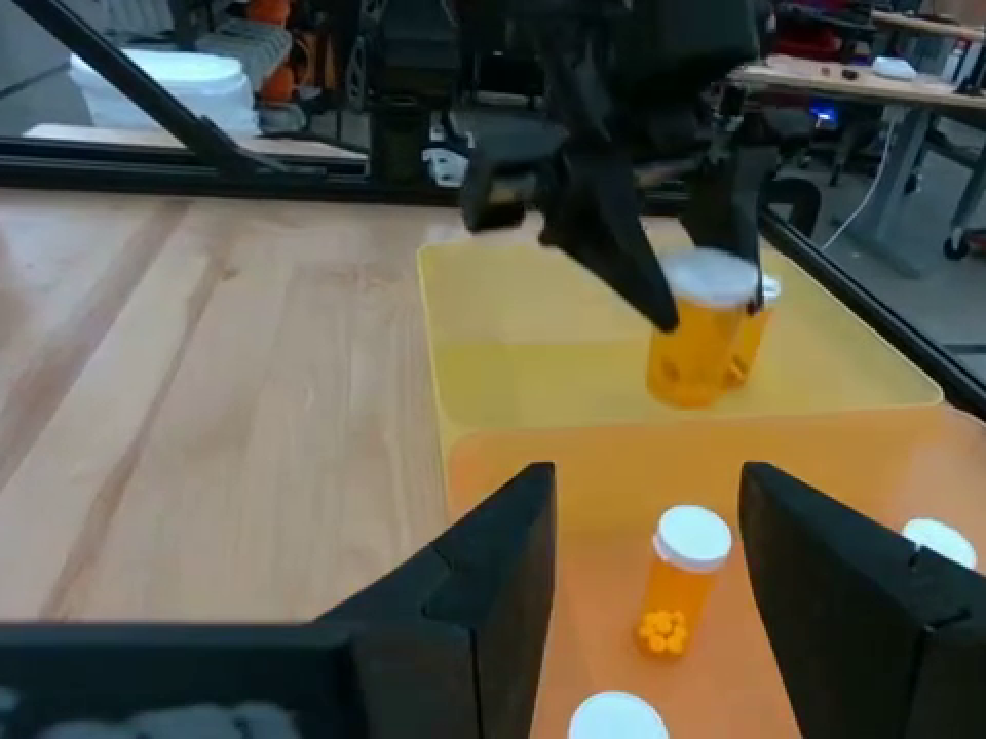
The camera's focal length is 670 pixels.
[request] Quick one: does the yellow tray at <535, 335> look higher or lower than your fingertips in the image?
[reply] Higher
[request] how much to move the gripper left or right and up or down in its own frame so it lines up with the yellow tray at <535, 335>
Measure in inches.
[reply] Left by 1.7 inches / down by 3.1 inches
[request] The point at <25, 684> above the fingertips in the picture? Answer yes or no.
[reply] No
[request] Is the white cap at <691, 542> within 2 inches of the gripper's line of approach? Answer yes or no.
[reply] No
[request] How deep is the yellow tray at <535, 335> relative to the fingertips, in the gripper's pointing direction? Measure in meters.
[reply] Roughly 0.331 meters
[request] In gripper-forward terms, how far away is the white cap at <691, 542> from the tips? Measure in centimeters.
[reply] Roughly 10.1 centimeters
